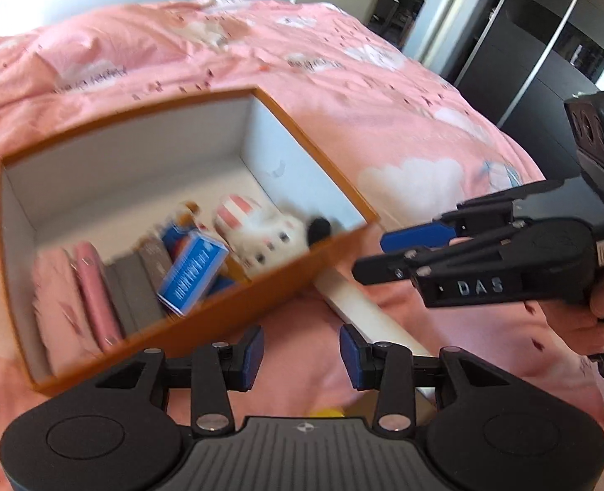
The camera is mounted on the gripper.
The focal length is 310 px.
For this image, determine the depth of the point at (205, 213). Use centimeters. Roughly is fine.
33 cm.
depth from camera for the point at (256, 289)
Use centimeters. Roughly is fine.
Its depth is about 21 cm.
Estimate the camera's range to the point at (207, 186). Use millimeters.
Somewhere near 339 mm.
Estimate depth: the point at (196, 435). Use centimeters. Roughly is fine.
About 5 cm from the camera.
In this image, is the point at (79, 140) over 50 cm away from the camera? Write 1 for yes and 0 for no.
0
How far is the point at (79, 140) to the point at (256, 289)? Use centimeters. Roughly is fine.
My estimate is 22 cm.
